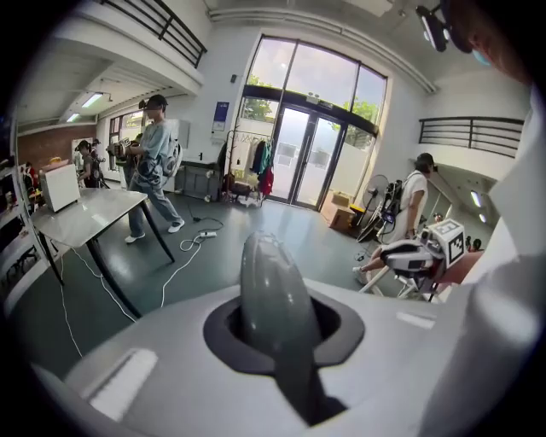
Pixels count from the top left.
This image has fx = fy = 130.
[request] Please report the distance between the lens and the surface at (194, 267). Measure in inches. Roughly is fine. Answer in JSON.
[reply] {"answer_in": 43}
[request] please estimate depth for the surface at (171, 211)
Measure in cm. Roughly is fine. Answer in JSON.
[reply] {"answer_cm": 132}
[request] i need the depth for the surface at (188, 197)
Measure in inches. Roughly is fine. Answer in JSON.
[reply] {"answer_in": 96}
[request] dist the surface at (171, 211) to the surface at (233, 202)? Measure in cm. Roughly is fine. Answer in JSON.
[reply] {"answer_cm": 146}
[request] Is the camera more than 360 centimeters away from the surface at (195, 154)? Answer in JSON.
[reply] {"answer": false}
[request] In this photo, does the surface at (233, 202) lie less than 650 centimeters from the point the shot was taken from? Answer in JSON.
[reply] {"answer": true}
